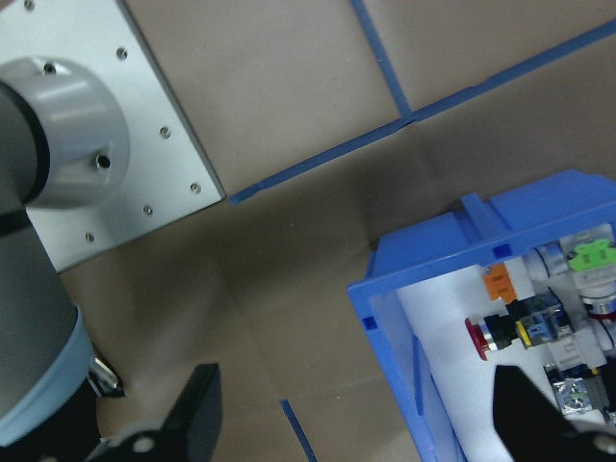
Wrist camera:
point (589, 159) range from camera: 37 centimetres.
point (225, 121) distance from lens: 42 centimetres.
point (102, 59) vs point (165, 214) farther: Point (165, 214).
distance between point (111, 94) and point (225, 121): 10 centimetres.
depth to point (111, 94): 39 centimetres.
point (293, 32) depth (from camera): 39 centimetres.
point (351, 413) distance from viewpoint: 49 centimetres.
